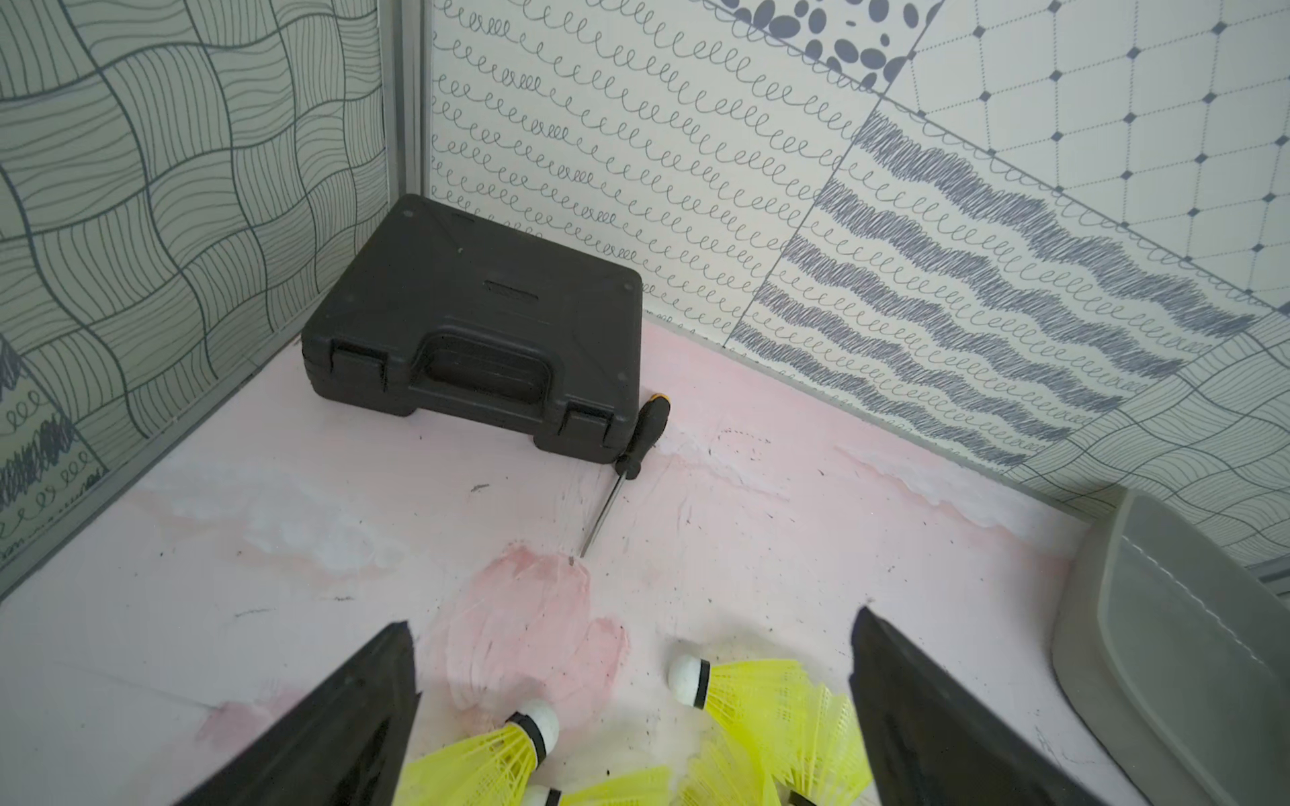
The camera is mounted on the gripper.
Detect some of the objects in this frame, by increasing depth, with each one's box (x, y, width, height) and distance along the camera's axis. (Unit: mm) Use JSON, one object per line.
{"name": "yellow badminton shuttlecock", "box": [394, 700, 165, 106], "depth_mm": 213}
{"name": "yellow badminton shuttlecock", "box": [783, 685, 90, 121], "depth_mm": 262}
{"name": "yellow badminton shuttlecock", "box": [668, 655, 143, 123], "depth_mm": 267}
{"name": "black plastic tool case", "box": [302, 195, 340, 268], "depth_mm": 334}
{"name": "black screwdriver", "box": [579, 394, 92, 163], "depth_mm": 397}

